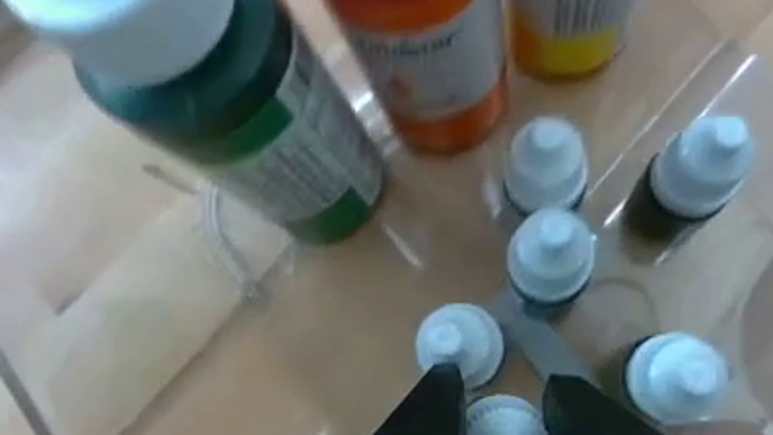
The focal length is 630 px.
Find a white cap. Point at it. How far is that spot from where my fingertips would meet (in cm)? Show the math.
Where the fingertips would meet: at (512, 395), depth ≈ 11.0 cm
White cap: at (546, 171), depth ≈ 13.0 cm
Forward = object depth - fingertip depth = 13.0 - 11.0 = 2.0 cm
Right of the fingertips ≈ 0.9 cm
Down from the fingertips ≈ -4.3 cm
Total distance = √(forward² + right² + down²) = √(2.0² + 0.9² + (-4.3)²) = 4.8 cm
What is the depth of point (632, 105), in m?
0.169
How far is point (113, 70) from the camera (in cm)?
8.5
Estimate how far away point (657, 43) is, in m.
0.171
